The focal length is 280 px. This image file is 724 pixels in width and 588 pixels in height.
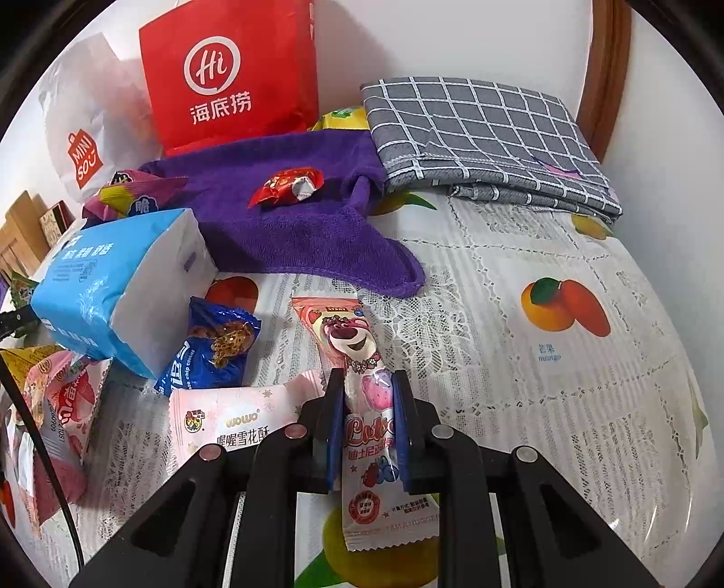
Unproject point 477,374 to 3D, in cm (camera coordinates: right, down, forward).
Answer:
(5.4, 3.3, 12.8)

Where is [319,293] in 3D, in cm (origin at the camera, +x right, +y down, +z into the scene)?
(-2.8, -0.8, 16.1)

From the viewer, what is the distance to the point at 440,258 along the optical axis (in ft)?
0.60

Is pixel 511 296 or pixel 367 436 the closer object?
pixel 367 436

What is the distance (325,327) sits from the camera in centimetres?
12.2

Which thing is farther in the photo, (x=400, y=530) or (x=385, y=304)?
(x=385, y=304)

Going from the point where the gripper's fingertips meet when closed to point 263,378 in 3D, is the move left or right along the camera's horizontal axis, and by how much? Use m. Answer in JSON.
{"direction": "left", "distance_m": 0.052}

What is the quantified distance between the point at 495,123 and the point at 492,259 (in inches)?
9.69

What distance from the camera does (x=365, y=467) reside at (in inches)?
3.52

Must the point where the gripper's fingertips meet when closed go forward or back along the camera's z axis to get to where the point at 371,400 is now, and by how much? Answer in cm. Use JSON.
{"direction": "back", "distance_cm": 2.5}

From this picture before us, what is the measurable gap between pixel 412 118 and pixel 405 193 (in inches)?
4.72

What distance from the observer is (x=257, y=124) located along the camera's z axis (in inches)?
10.82

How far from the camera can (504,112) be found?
28.4 centimetres

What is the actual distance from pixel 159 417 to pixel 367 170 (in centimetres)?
21.1

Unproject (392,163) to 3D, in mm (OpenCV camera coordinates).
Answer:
(22, -128, 226)

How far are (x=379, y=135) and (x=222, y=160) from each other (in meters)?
0.21

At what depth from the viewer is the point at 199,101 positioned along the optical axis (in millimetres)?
235

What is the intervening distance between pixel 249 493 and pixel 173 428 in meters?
0.07

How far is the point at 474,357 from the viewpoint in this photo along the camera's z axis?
13.4 cm

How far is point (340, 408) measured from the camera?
0.09 meters

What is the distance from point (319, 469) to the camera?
6.5 cm

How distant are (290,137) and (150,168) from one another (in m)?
0.22

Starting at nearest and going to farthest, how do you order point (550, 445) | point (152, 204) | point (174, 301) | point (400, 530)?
point (400, 530), point (550, 445), point (174, 301), point (152, 204)

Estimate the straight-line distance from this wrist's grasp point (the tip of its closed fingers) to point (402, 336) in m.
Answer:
0.03

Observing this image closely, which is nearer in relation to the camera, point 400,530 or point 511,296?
point 400,530

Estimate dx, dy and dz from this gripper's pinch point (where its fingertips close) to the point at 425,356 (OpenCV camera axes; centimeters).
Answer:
(2.8, -1.2, 0.6)

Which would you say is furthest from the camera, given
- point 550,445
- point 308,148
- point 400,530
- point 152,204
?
point 308,148
